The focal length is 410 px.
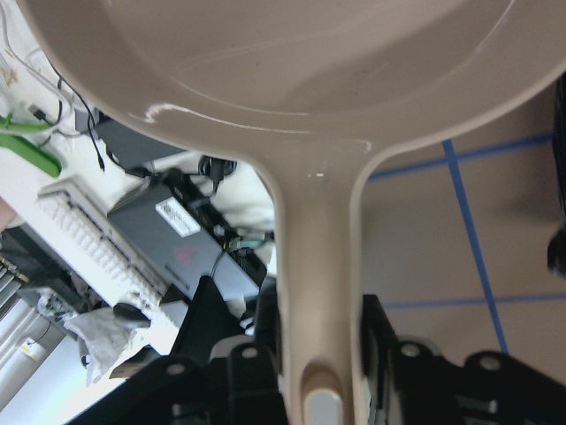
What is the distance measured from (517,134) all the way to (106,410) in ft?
1.354

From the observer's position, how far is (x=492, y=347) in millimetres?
606

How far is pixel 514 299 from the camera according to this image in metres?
0.534

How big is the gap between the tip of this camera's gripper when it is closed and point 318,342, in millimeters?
20

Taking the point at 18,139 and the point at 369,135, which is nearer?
the point at 369,135

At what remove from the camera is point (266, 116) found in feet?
0.639

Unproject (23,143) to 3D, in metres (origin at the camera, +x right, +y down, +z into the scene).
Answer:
(-0.432, -0.109, 0.667)

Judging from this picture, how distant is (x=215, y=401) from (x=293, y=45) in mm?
156

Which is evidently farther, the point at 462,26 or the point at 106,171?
the point at 106,171

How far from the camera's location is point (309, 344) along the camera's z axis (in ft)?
0.461

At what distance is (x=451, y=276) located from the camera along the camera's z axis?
543mm

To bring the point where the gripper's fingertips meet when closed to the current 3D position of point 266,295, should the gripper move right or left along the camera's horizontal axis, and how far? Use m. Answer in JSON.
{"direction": "left", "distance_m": 0.020}

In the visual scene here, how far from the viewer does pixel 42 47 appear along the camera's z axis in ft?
0.469

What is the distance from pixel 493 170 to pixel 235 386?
40.7 centimetres

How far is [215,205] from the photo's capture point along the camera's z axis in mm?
667

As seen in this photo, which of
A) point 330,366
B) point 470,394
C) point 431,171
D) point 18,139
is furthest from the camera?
point 18,139

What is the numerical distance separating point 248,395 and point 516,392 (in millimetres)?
60

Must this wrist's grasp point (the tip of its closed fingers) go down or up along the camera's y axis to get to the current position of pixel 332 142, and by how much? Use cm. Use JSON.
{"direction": "up", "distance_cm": 6.3}

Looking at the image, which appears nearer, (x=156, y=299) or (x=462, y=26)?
(x=462, y=26)

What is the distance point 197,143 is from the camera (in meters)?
0.152

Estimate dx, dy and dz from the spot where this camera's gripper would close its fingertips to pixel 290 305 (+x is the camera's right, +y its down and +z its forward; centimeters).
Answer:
(-1.1, -0.6, -1.7)

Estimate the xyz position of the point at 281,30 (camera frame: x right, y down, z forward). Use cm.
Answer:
(-0.4, -8.4, 19.2)

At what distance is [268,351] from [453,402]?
4.7 centimetres

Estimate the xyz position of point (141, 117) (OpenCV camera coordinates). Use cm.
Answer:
(-5.7, -3.6, 15.9)

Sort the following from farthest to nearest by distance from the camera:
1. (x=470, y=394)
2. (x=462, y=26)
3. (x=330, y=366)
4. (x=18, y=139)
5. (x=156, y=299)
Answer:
(x=156, y=299), (x=18, y=139), (x=462, y=26), (x=330, y=366), (x=470, y=394)

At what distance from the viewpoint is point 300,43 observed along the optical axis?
193mm

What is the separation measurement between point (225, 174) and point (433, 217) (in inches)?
11.61
